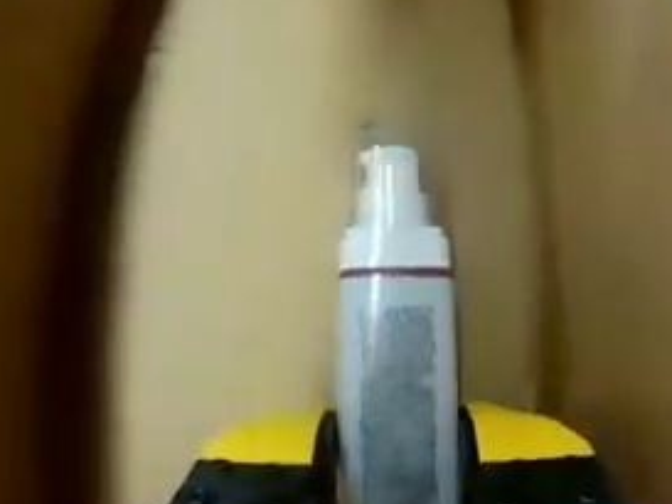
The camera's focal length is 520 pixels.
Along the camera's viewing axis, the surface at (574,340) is 127 mm out.
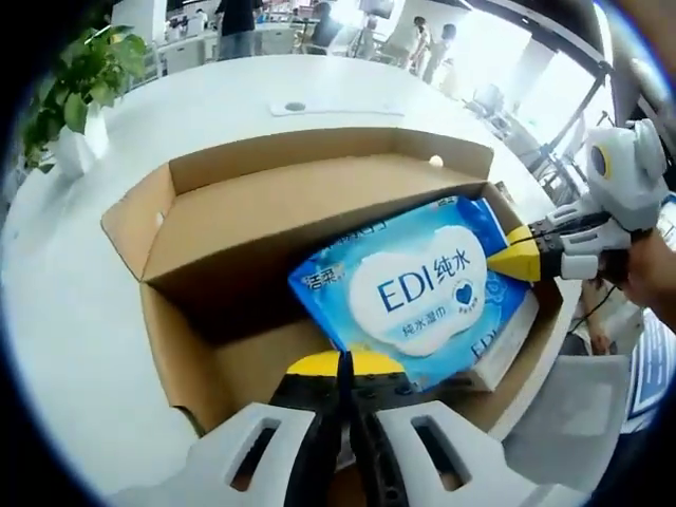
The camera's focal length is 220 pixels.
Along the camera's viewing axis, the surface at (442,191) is 162 mm out.
